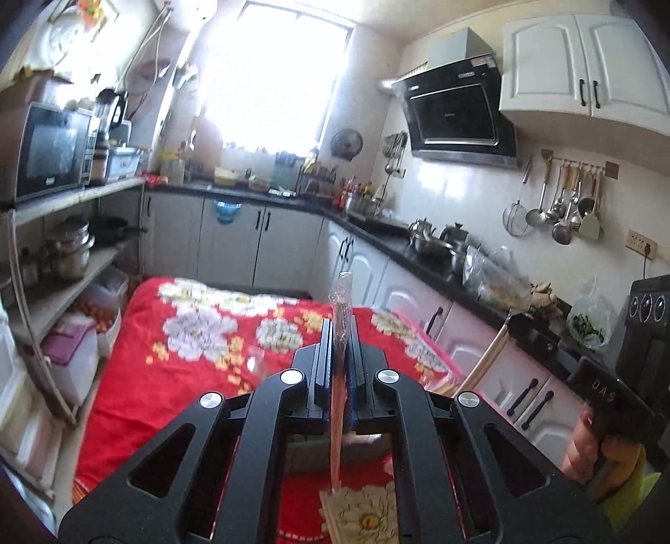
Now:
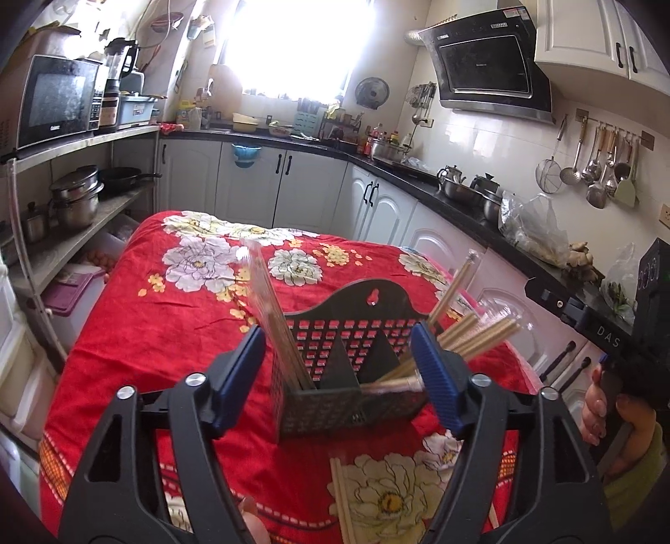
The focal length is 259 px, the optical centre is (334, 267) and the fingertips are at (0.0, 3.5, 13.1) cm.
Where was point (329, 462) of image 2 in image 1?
[318, 493]
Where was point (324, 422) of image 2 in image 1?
[312, 463]
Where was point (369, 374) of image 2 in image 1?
[346, 426]
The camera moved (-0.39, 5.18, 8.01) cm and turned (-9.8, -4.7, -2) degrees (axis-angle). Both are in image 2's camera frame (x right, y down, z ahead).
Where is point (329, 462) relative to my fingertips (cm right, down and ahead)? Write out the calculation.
In image 1: (318, 493)
Lens distortion: too large to triangulate
Estimated depth ≈ 20.9 cm
Right of the camera ≈ -0.4 cm
Down from the camera ≈ 20.0 cm
Offset = (right, down, depth) − fingertips = (-0.4, 20.0, 20.9) − (0.0, 3.5, 13.1) = (-0.4, 16.5, 7.8) cm
Between the fingers? no
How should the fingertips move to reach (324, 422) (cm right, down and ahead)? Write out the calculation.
In image 1: (312, 463)
Lens distortion: too large to triangulate
Estimated depth ≈ 21.9 cm
Right of the camera ≈ -0.9 cm
Down from the camera ≈ 15.1 cm
Offset = (right, down, depth) − fingertips = (-0.9, 15.1, 21.9) − (0.0, 3.5, 13.1) = (-0.9, 11.6, 8.8) cm
Between the fingers? no
